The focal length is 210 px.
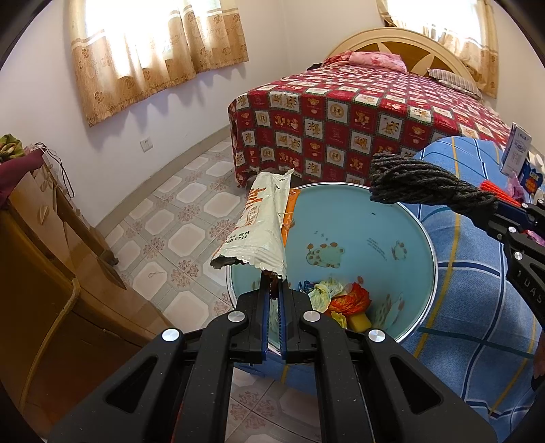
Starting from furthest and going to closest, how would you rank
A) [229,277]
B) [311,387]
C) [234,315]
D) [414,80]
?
[414,80], [311,387], [229,277], [234,315]

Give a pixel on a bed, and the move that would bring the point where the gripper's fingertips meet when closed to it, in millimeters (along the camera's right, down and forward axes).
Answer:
(358, 112), offset (296, -419, 482)

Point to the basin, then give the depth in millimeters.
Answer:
(375, 218), 265 millimeters

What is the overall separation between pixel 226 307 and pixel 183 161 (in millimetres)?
1304

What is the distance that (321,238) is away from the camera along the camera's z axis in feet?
1.11

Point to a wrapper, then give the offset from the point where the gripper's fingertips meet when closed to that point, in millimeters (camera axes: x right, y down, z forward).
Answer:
(255, 225), offset (-9, -34, -13)

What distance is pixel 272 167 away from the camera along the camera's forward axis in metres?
1.06

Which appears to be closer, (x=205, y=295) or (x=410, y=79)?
(x=205, y=295)

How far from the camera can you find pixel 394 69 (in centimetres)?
131.7

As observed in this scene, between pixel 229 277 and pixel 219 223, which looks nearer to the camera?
pixel 229 277

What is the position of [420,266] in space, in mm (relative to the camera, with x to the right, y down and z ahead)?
(164, 47, 189)

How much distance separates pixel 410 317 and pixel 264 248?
0.17 metres

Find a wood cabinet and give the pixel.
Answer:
[51,239]

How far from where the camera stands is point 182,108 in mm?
1376

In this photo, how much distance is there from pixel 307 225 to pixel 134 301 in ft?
1.80

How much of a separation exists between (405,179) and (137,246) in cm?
131.0

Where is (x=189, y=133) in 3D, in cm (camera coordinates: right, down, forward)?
(-69.6, -75.1, 154.0)

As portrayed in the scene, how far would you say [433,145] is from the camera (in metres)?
0.31

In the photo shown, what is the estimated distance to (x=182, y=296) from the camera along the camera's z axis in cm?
83.0

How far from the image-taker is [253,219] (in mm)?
123

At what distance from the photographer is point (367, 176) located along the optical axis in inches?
30.25
